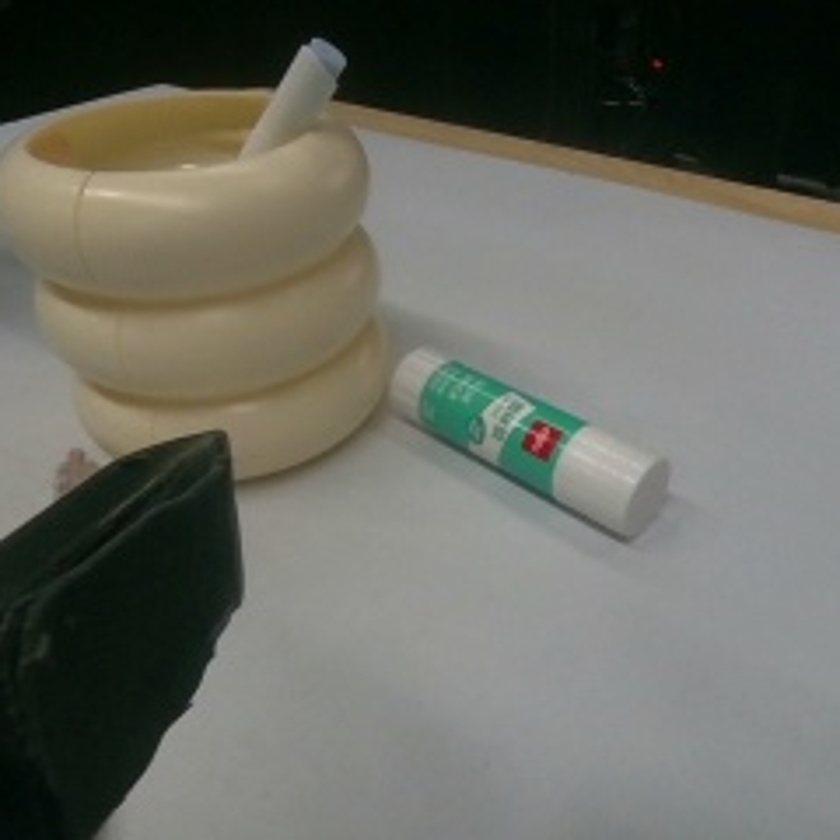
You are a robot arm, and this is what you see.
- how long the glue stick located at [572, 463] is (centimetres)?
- approximately 9.8 cm
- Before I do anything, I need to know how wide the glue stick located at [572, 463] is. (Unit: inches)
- approximately 1.0 in
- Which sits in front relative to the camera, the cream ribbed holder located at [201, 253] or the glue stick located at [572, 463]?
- the cream ribbed holder
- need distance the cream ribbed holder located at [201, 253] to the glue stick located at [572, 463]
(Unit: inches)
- approximately 4.5 in
